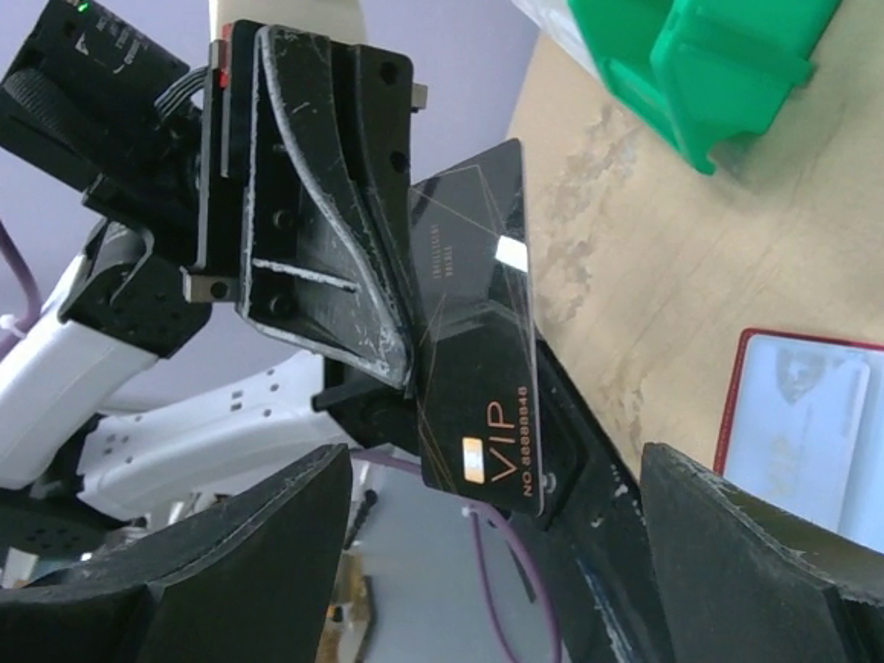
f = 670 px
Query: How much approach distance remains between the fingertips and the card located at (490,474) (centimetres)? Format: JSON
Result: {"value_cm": 0.8}
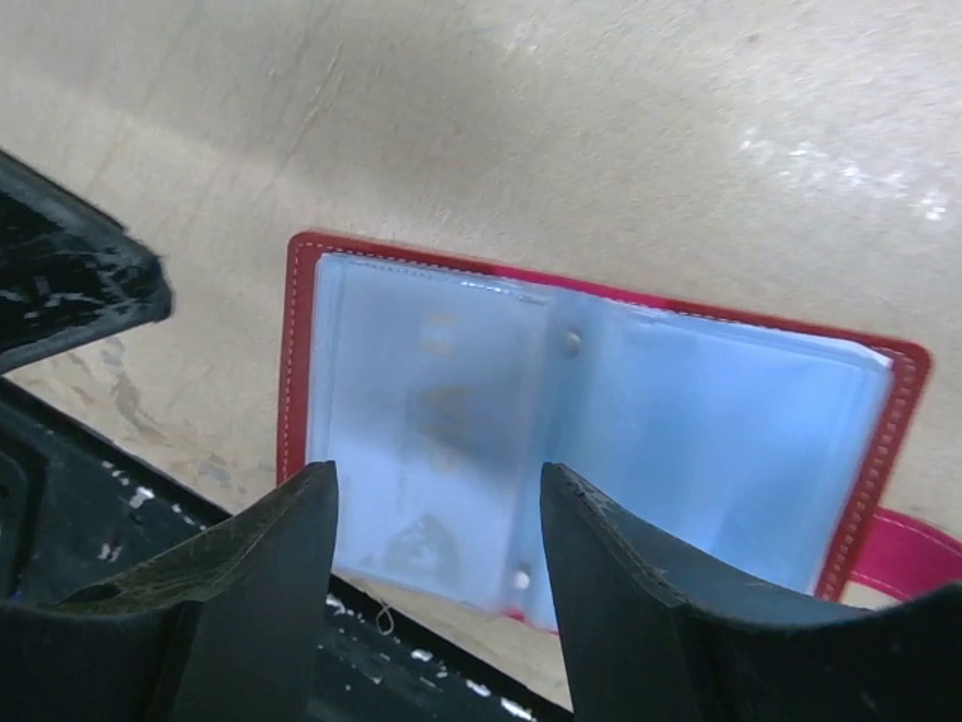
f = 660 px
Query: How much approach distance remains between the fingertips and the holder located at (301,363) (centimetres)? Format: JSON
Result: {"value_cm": 5.2}
